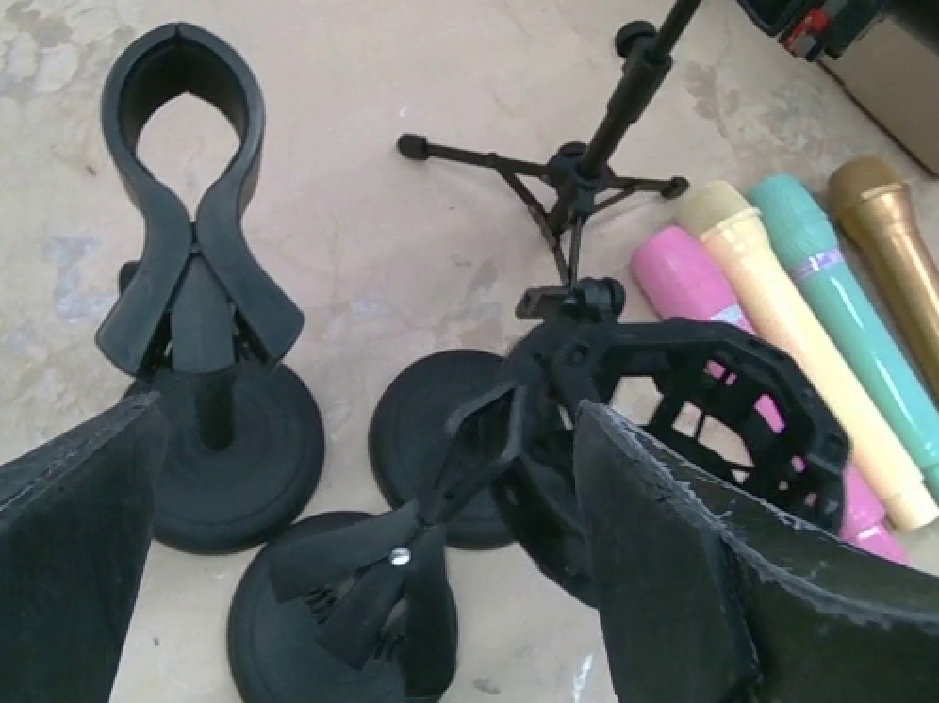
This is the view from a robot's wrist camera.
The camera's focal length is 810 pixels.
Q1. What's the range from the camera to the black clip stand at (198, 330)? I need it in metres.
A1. The photo places the black clip stand at (198, 330) at a depth of 0.211 m.

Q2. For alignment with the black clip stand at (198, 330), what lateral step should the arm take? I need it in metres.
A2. Relative to the jaws, the side-to-side position of the black clip stand at (198, 330) is 0.048 m to the left.

